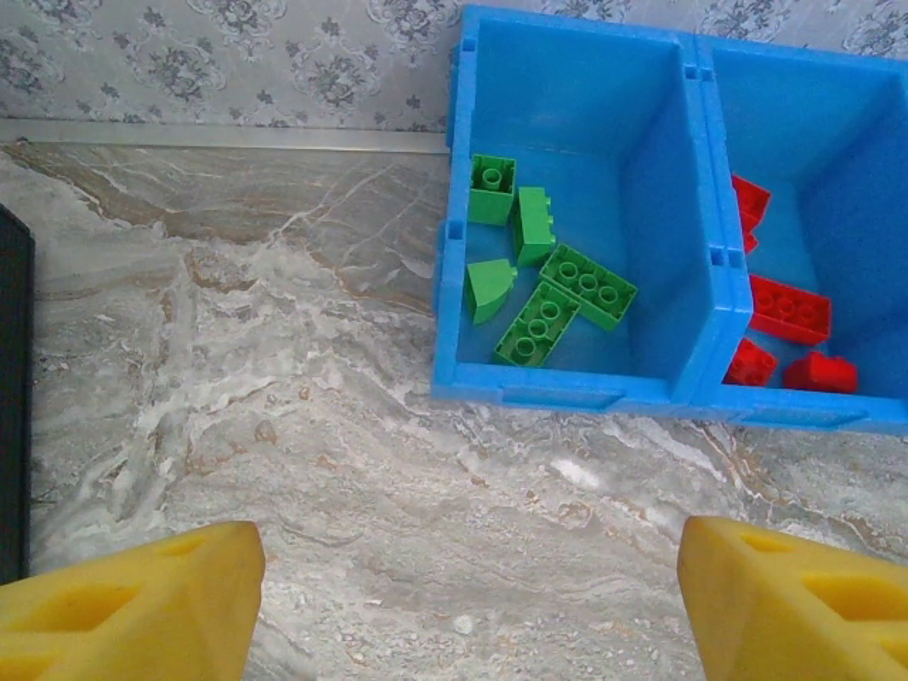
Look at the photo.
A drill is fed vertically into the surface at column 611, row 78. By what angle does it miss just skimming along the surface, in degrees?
2
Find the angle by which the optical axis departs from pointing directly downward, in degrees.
23
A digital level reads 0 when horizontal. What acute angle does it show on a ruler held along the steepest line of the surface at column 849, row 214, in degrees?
90
